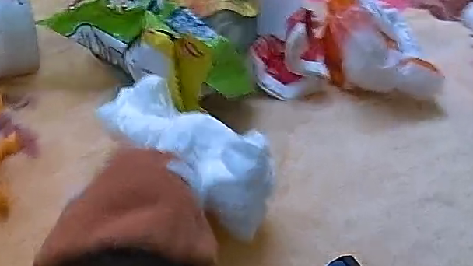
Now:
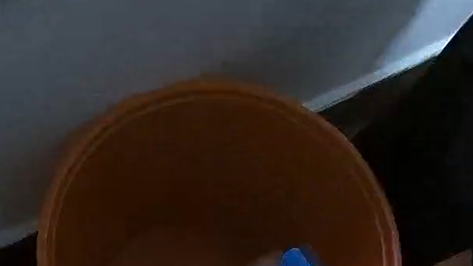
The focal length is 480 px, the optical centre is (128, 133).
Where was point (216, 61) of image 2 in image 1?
out of view
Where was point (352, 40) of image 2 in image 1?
out of view
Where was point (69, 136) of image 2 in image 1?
out of view
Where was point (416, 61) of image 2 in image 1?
out of view
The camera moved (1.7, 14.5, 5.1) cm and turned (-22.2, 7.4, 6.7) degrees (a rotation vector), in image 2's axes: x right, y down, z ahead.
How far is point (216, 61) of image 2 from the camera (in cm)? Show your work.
Match in image 1: out of view, so can't triangulate
Depth: about 32.6 cm
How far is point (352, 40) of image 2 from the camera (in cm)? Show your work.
Match in image 1: out of view, so can't triangulate
Depth: about 39.9 cm
